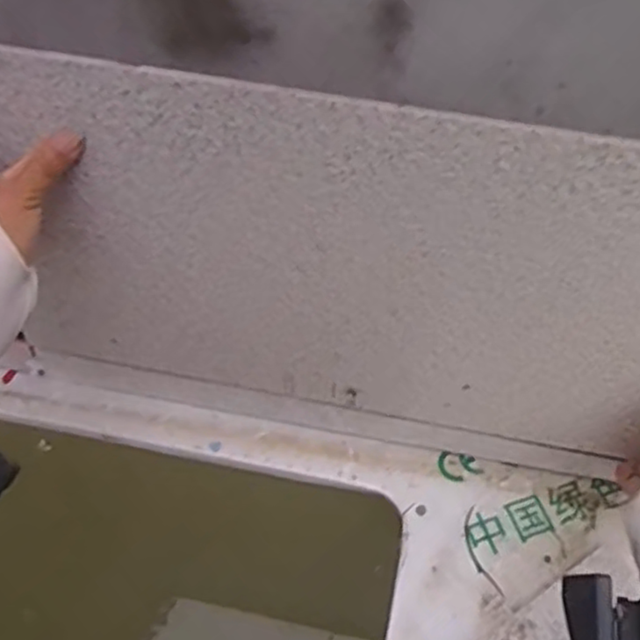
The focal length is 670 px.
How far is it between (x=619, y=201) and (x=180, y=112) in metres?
0.270

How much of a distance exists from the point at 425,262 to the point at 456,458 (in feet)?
0.818

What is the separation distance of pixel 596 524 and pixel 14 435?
0.528 metres

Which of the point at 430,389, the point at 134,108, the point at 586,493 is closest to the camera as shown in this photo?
the point at 134,108

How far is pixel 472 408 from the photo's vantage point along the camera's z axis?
1.808 feet

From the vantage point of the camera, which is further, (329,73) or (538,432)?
(538,432)

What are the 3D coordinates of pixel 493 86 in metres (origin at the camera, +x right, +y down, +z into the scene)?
(0.104, -0.139, 0.381)

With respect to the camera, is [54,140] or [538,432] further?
[538,432]

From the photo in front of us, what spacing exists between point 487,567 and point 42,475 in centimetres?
40.3

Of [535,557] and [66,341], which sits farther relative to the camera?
[66,341]

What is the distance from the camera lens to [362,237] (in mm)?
445

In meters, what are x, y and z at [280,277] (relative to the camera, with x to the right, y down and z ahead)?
(-0.027, -0.032, 0.489)

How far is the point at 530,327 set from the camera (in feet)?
1.519

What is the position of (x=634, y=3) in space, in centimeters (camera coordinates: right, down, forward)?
(16.6, -16.6, 32.5)

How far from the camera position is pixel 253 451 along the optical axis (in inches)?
25.08

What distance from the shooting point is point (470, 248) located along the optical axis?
42.7 centimetres

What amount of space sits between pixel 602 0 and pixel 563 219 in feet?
0.413

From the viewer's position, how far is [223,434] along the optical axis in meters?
0.652

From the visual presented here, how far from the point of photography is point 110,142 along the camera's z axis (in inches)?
17.58

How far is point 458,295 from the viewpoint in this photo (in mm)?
459

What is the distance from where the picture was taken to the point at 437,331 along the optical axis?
0.493 m

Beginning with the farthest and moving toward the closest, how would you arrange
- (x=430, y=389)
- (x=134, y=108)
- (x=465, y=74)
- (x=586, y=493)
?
1. (x=586, y=493)
2. (x=430, y=389)
3. (x=134, y=108)
4. (x=465, y=74)

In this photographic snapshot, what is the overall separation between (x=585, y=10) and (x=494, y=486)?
417mm
